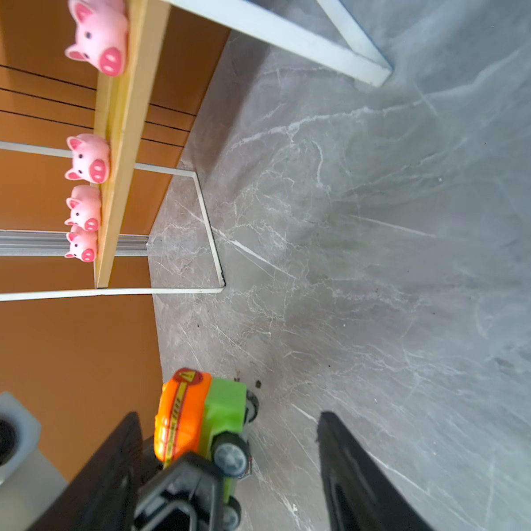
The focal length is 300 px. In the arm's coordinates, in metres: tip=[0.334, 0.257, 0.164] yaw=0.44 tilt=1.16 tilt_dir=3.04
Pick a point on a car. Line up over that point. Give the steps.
Car: pixel (196, 423)
Going straight down, the gripper lands at: (241, 422)
Error right in the picture ≈ -0.011 m
Error up in the picture ≈ -0.002 m
Picture right, in the arm's axes = (cos(yaw), sin(yaw)) = (cos(0.44), sin(0.44)) = (0.905, 0.426)
Picture up, in the arm's axes = (-sin(yaw), cos(yaw)) = (-0.426, 0.905)
Move = error right × picture right + error up × picture up = -0.011 × (0.905, 0.426) + (-0.002) × (-0.426, 0.905) = (-0.009, -0.006) m
Goal = tip + move = (0.334, 0.257) + (-0.009, -0.006) = (0.325, 0.251) m
Distance to move = √((-0.009)² + (-0.006)²) = 0.011 m
Lined up to begin with (within 0.02 m)? 0.011 < 0.02, so yes
